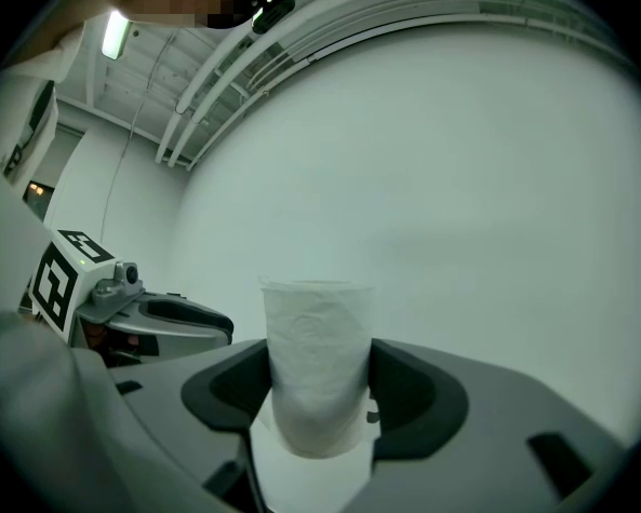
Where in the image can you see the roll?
[318, 354]

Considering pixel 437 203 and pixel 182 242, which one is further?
pixel 182 242

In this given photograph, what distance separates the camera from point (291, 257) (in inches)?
16.57

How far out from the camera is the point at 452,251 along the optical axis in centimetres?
23.6

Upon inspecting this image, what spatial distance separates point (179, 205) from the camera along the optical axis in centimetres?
158.0

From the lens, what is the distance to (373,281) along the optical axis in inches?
11.83

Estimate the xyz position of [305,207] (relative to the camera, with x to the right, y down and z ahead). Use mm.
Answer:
(-41, -132, 431)

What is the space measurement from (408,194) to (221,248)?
715 millimetres

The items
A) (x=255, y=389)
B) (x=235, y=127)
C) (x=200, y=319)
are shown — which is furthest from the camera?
(x=235, y=127)

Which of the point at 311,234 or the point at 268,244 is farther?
the point at 268,244

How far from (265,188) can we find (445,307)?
0.625 metres

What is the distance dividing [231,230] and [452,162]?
0.745m

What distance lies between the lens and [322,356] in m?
0.086

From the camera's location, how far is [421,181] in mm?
285

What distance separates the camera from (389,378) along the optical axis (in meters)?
0.079

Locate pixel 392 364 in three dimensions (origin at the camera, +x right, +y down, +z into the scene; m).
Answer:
(0.041, 0.062, 0.078)

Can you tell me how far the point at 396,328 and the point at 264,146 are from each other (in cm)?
85.5

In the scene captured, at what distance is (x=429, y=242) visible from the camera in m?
0.260
